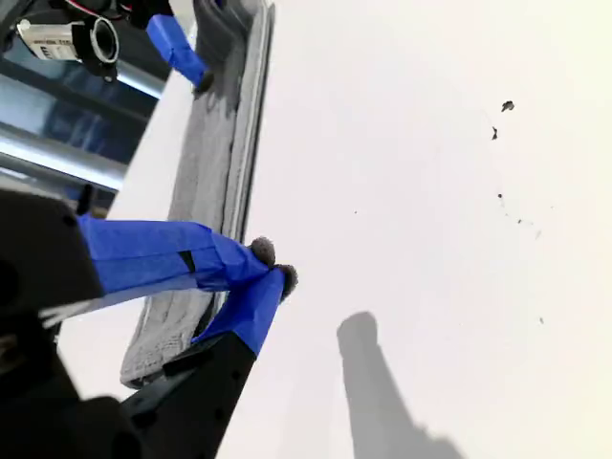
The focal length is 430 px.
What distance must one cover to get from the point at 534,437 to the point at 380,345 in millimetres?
54

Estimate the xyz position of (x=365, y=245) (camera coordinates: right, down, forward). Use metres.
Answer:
(0.022, 0.006, 0.168)

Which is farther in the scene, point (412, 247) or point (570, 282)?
point (412, 247)

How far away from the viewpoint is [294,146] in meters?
0.246

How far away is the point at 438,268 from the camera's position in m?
0.136

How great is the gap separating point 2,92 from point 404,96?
3080 mm

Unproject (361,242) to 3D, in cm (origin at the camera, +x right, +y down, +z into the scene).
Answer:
(2.1, 0.5, 17.0)

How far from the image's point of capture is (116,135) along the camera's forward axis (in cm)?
300.2

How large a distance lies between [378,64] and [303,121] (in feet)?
0.195

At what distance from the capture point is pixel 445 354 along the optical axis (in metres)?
0.125

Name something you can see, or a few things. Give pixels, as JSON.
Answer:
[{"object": "towel", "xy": [206, 182]}]

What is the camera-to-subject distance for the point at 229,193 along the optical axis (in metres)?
0.295

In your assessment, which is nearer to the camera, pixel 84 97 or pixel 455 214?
pixel 455 214

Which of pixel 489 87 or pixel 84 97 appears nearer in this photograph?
pixel 489 87

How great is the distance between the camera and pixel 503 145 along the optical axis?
0.431 ft

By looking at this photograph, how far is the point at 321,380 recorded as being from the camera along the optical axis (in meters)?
0.164

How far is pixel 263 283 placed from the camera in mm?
126

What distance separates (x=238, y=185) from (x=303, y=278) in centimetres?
11.3
